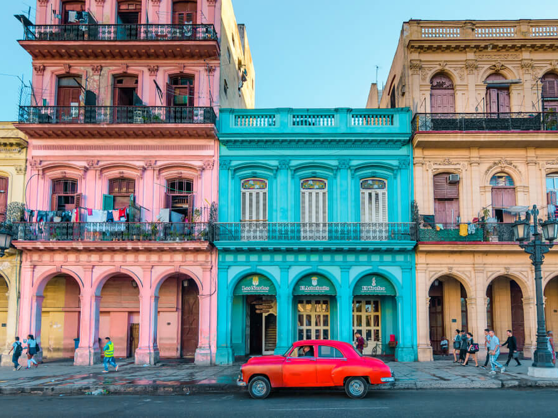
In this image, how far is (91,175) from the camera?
23.0m

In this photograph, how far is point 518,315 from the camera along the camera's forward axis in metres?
23.5

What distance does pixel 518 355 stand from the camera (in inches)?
887

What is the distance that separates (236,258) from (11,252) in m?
9.22

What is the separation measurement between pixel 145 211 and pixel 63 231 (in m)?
3.32

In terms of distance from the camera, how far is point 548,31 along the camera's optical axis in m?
23.5

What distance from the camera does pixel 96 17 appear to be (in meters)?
24.0

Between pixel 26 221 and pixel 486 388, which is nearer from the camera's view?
pixel 486 388

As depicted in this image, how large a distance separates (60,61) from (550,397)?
22054 millimetres

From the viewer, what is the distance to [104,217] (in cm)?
2208

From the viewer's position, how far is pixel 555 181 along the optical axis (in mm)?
23062

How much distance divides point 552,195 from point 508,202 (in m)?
1.87

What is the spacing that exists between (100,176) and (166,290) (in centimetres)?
565

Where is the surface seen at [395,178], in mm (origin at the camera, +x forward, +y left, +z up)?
(22957, -4854, 1260)

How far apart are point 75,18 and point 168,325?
13.9 metres

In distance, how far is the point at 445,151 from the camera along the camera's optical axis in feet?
75.2

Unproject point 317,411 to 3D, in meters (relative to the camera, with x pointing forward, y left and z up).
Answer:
(11.84, -0.83, -4.38)

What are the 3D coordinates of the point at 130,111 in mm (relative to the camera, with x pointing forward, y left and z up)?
(22920, 6225, 4115)

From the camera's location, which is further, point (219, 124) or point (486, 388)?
point (219, 124)

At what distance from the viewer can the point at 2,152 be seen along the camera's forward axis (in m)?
23.5
